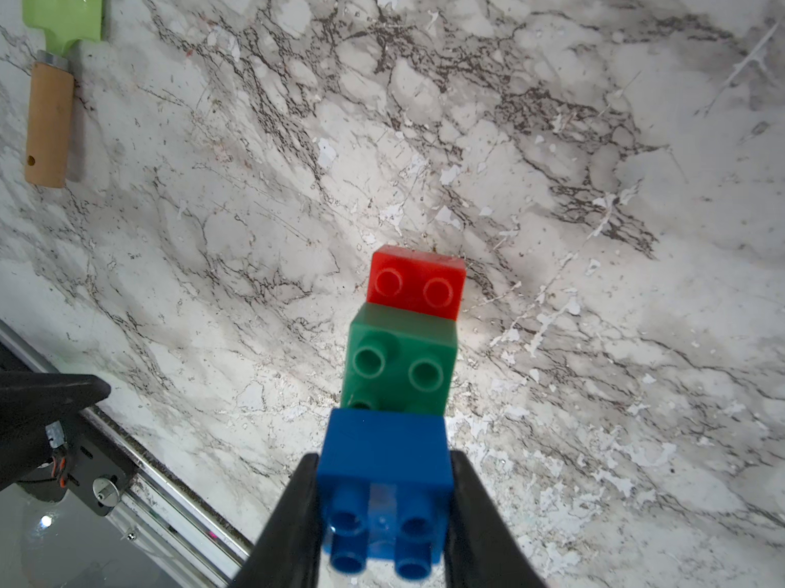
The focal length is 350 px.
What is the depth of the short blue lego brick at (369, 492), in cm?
8.0
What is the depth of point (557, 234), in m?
0.208
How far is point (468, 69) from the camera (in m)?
0.201
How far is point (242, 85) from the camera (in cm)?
23.3
